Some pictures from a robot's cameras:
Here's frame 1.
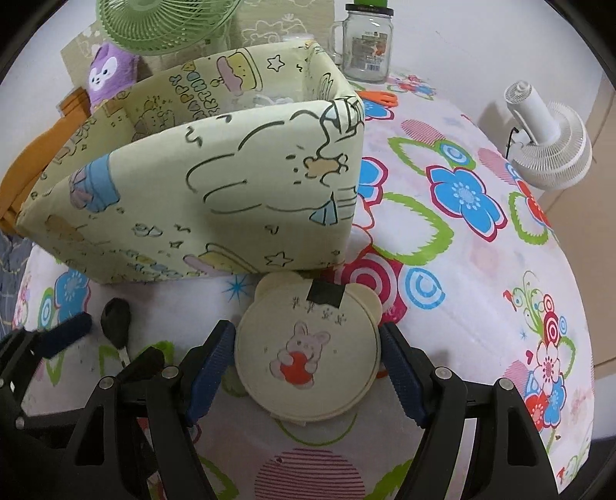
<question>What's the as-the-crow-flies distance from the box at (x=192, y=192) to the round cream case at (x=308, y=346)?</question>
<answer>approximately 8.5 centimeters</answer>
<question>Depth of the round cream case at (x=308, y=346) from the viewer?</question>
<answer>approximately 11.1 centimeters</answer>
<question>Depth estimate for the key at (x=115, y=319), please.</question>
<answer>approximately 12.6 centimeters</answer>
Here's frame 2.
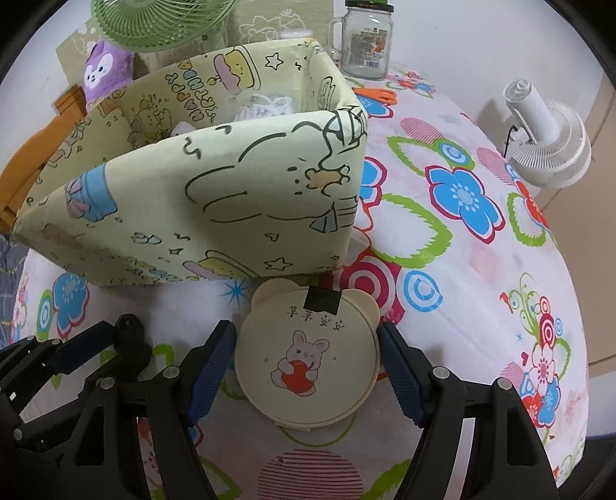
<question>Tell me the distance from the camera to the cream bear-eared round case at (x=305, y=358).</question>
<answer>approximately 10.9 centimeters</answer>
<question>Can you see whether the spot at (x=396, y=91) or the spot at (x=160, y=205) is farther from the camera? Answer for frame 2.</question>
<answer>the spot at (x=396, y=91)</answer>
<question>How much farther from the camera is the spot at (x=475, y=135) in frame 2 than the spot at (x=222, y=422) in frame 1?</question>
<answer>11.6 centimeters</answer>
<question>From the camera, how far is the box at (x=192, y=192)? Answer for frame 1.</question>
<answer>approximately 7.1 centimeters</answer>
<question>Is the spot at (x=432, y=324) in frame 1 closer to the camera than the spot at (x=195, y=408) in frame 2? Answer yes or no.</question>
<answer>no</answer>
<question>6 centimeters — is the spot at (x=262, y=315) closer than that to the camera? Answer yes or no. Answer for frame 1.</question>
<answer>no</answer>
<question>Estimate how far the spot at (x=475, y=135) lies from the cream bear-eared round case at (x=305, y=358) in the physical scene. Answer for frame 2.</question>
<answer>approximately 32.7 centimeters</answer>
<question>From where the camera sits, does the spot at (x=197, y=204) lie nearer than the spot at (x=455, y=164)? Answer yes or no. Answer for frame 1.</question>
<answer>yes</answer>
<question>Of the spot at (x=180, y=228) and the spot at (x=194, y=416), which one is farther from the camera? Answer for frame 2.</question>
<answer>the spot at (x=180, y=228)</answer>
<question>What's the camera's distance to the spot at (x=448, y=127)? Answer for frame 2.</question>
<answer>approximately 21.9 centimeters</answer>
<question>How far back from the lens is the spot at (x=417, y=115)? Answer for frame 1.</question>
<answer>approximately 23.2 centimeters</answer>
